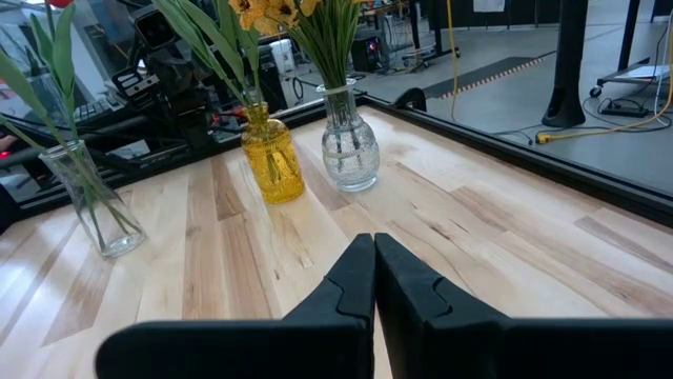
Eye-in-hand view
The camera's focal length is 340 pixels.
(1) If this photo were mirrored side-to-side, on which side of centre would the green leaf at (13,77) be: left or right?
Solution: right
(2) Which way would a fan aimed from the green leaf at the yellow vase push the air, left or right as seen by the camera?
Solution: right
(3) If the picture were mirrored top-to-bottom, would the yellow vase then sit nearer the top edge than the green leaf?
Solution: yes
